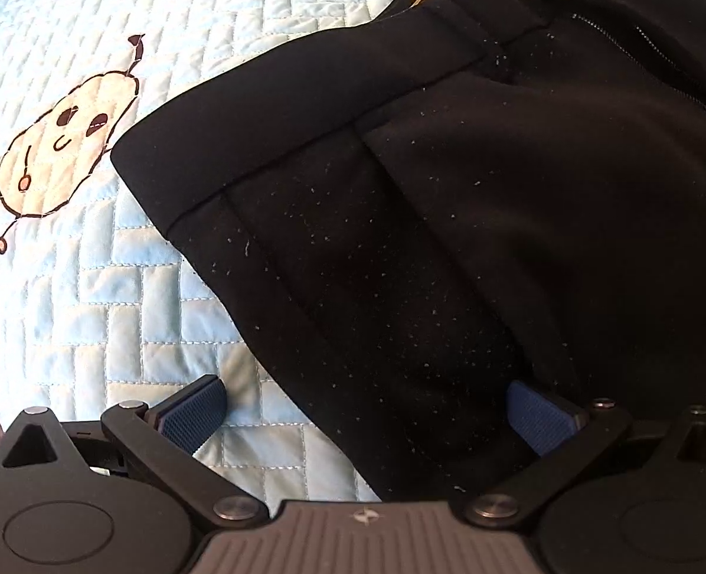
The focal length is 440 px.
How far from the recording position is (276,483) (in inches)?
5.36

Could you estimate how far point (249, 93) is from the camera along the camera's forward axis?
14.3 centimetres

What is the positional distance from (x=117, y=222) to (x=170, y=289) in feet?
0.136

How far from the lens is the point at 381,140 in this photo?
138 mm

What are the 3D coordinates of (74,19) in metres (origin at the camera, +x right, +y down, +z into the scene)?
(-0.187, -0.175, 0.206)

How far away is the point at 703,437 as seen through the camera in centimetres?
6.9

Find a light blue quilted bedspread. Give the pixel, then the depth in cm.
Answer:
(78,49), 19.6 cm

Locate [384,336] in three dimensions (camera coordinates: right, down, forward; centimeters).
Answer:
(1.0, 1.5, 13.5)

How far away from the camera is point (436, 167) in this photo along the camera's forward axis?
133mm

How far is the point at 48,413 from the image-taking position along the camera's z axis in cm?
8.3

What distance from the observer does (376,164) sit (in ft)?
0.460

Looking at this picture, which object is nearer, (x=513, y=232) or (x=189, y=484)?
(x=189, y=484)

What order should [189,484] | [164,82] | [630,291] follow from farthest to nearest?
[164,82]
[630,291]
[189,484]

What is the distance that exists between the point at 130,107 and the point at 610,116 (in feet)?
0.679

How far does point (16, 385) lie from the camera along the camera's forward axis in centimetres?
14.8

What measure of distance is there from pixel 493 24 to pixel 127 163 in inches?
6.23

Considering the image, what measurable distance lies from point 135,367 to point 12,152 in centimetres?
15.1

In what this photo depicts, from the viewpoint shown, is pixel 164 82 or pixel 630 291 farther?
pixel 164 82

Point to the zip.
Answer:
(658, 51)
